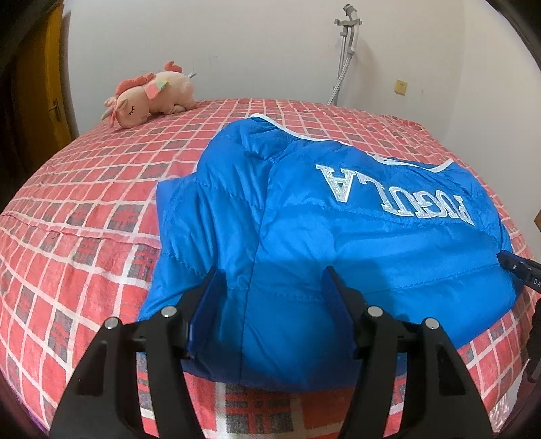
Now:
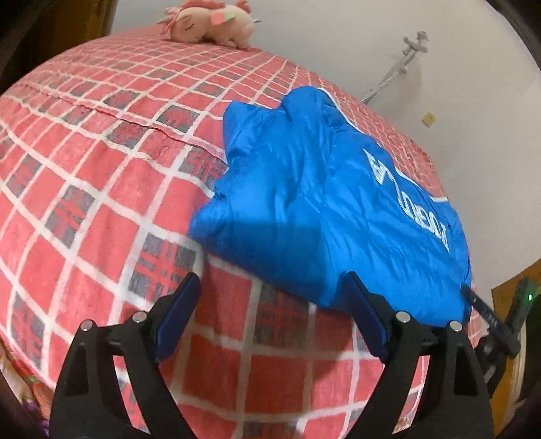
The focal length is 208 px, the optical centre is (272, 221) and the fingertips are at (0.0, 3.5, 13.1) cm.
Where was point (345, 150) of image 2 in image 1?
[288, 181]
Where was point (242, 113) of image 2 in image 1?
[166, 194]
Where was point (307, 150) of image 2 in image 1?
[229, 220]
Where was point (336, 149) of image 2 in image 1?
[274, 189]
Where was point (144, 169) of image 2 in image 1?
[101, 284]
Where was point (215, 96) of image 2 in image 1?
[159, 176]
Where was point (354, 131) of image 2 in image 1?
[305, 145]
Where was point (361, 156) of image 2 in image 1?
[313, 178]
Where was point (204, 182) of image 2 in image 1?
[150, 283]
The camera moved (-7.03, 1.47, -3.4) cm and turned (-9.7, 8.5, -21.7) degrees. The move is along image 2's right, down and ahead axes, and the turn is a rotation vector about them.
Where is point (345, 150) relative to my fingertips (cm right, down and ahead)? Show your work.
Same point in image 1: (288, 181)
Lens distortion: too large to triangulate
Depth by eye ≈ 19.4 cm
Right of the camera ≈ 7.5 cm
Down from the camera ≈ -7.3 cm
Offset = (right, down, depth) - fingertips = (7.5, -7.3, 19.4) - (0.0, 3.5, 13.1) = (7.5, -10.8, 6.3) cm
Would closing now pinch that exact spot? no
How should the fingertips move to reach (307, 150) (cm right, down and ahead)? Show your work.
Same point in image 1: (229, 220)
Lens distortion: small
With the camera's turn undone = (229, 220) rotated by (9.7, -8.5, 21.7) degrees = (205, 161)
Disparity in x = 205 - 307 = -102 px
Pixels from centre = 205 - 272 = -67 px
Depth = (focal length × move right - pixels from centre × move ahead) / disparity = (208 × (-7.03) - (-67) × (-3.4)) / (-102) = (-1462.24 - 227.8) / (-102) = -1690.04 / (-102) = 16.6 cm
Right of the camera ≈ 2.9 cm
Down from the camera ≈ -6.0 cm
Offset = (right, down, depth) - fingertips = (2.9, -6.0, 16.6) - (0.0, 3.5, 13.1) = (2.9, -9.5, 3.5) cm
Would closing now pinch that exact spot? no
